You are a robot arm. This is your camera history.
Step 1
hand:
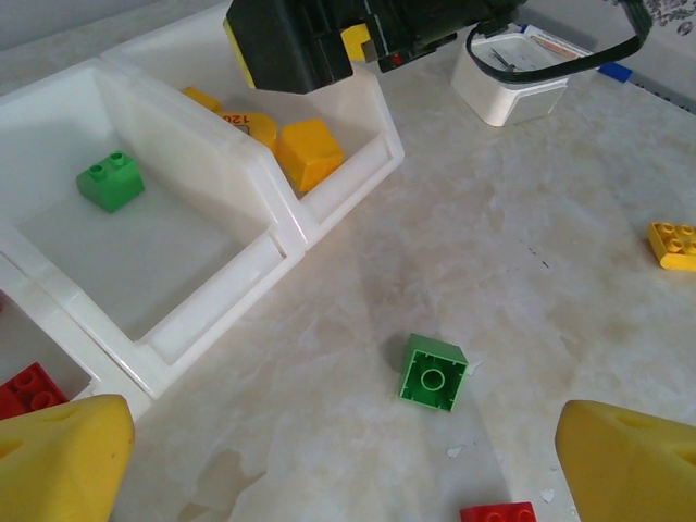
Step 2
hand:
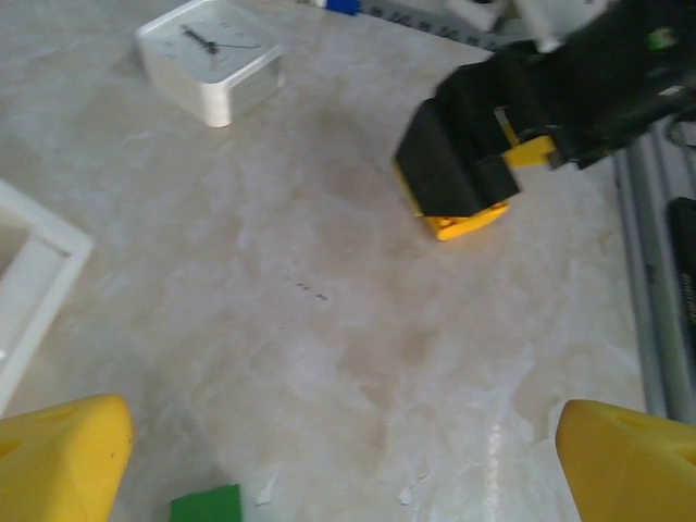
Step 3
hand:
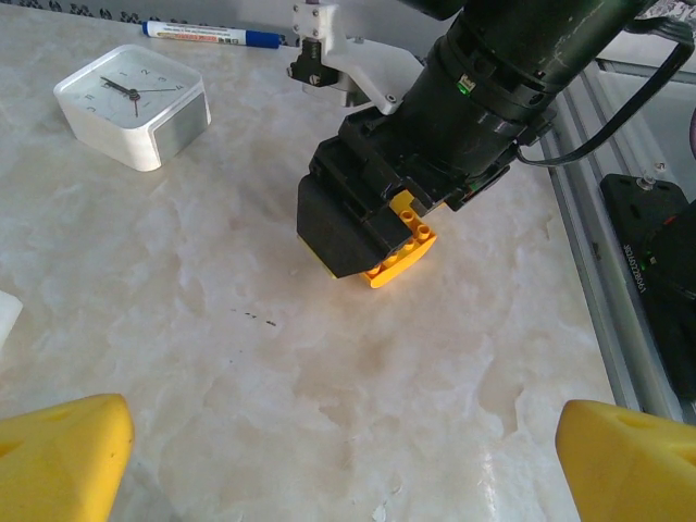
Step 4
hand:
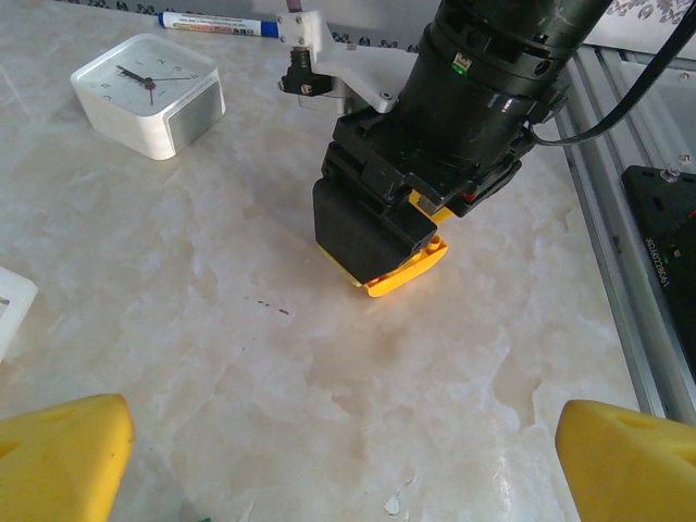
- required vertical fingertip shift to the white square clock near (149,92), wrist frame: 0.048 m up
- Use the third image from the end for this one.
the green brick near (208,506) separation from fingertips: 0.137 m
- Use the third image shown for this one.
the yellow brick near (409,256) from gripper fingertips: 0.202 m
